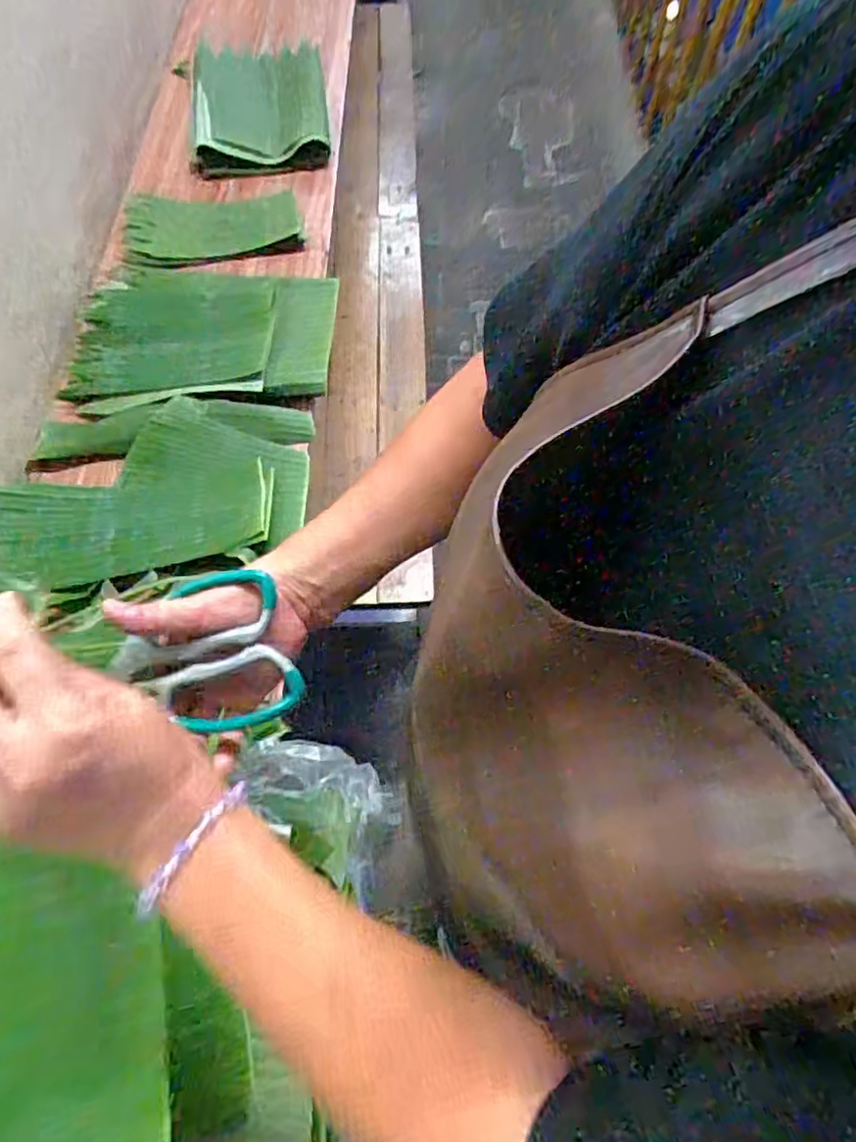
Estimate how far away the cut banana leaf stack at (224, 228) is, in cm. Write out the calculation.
Edge pixels: (122, 232), (304, 227)
Actual size ≈ 25.1 cm
Size in pixels = √((304 − 122)² + (232 − 227)²) = 182 px
Focal length ≈ 650 px
Distance from the camera = focal length × actual size / size in pixels = 650 × 25.1 / 182 = 89.6 cm
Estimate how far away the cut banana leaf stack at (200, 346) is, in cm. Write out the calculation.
Edge pixels: (79, 335), (332, 342)
Actual size ≈ 31.6 cm
Size in pixels = √((332 − 79)² + (342 − 335)²) = 253 px
Distance from the camera = focal length × actual size / size in pixels = 650 × 31.6 / 253 = 81.2 cm
